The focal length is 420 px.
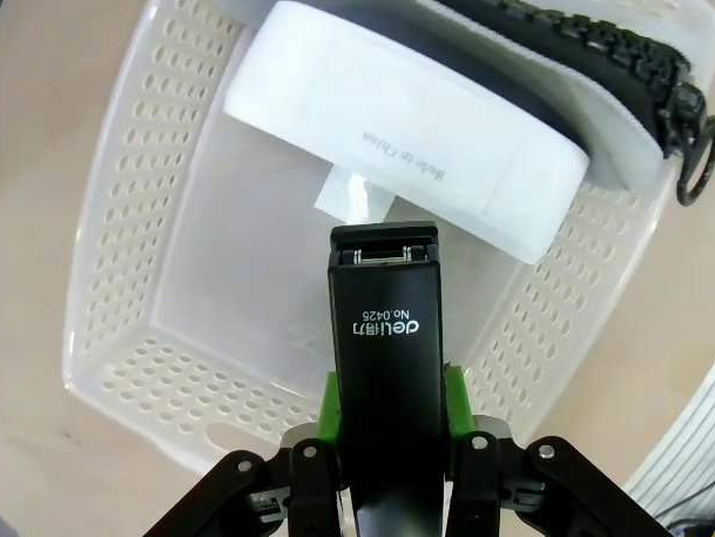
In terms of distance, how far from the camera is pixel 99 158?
147mm

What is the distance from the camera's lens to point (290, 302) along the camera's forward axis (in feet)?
0.780

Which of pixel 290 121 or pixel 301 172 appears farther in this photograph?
pixel 301 172

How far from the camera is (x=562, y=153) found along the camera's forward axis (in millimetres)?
139

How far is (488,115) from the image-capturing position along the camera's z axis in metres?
0.138

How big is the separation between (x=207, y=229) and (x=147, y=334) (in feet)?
0.251

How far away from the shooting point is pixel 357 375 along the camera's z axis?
10.9 centimetres

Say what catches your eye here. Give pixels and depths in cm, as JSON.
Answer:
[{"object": "stapler", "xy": [384, 323], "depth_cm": 10.7}, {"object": "basket", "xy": [117, 217], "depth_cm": 17.5}]

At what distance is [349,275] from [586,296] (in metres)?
0.110

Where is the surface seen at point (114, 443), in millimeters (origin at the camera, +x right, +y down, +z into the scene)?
(-196, 137, 282)

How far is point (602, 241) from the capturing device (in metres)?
0.155

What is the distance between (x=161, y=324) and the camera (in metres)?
0.248

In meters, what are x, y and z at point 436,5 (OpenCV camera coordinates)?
(0.023, -0.081, 0.112)

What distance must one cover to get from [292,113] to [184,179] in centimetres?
10.5

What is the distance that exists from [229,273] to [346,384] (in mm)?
147

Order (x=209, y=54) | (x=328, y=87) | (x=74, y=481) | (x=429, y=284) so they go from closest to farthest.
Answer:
1. (x=429, y=284)
2. (x=328, y=87)
3. (x=209, y=54)
4. (x=74, y=481)

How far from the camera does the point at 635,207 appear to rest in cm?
14.2
